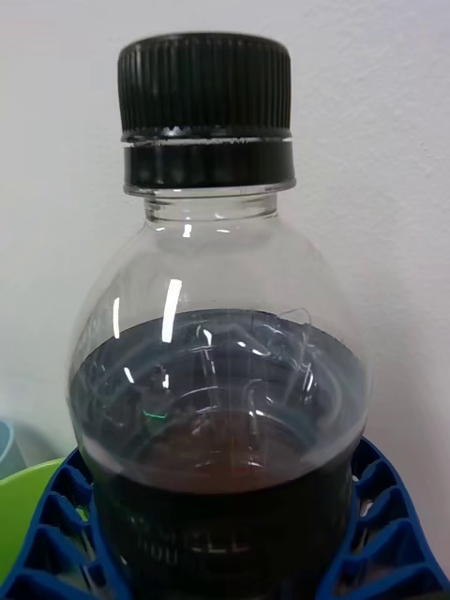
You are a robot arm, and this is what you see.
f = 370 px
How far is the surface at column 335, row 98 from where the picture was taken? Measure in mm. Format: JSON
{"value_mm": 166}
Find the distance between the surface at column 46, row 233 and the camera. Measure in mm. Format: JSON
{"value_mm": 256}
In terms of depth, which comes first from the camera: the surface at column 56, row 440 or the surface at column 32, row 160? Format: JSON
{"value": "surface at column 32, row 160"}
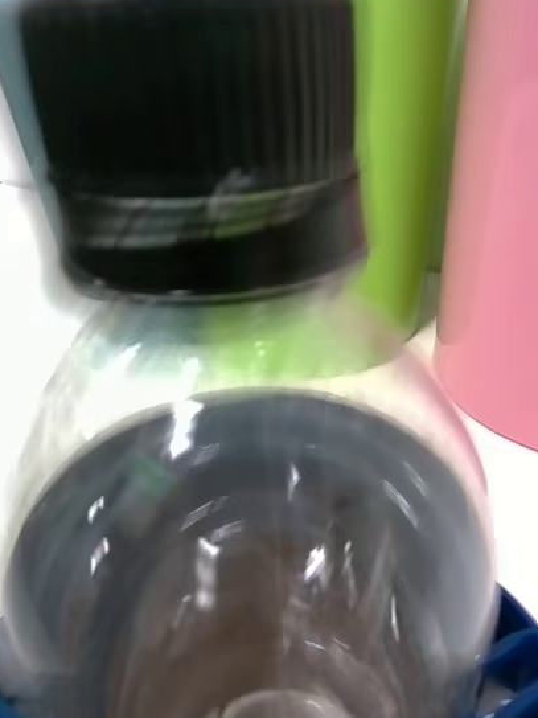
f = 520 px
How far is the surface at column 421, row 167 from where the picture was taken? Measure in mm. Format: JSON
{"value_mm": 260}
Find the distance between the surface at column 537, row 503 and the camera. Measure in mm. Format: JSON
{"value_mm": 221}
In terms of depth, which comes first from the camera: the surface at column 485, row 333 or the surface at column 524, row 79? Format: JSON
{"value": "surface at column 524, row 79"}
